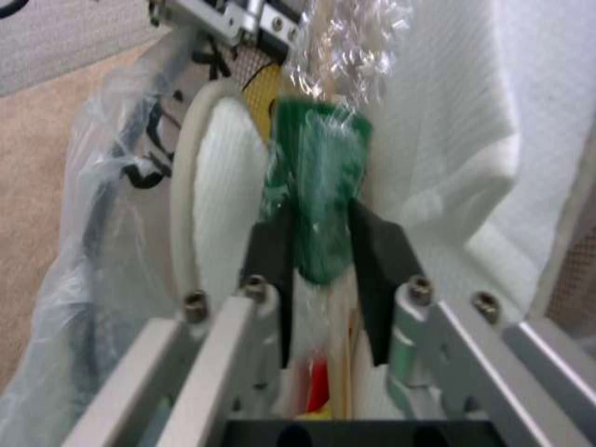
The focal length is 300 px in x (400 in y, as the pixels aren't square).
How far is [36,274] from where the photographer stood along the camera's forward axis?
0.49m

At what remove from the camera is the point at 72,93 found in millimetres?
740

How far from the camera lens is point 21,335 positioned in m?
0.43

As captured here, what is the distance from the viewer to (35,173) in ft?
1.98

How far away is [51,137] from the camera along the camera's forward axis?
663mm

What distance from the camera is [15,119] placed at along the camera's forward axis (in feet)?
2.25

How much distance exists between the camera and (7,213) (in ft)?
1.79

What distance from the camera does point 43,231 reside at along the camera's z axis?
530 millimetres
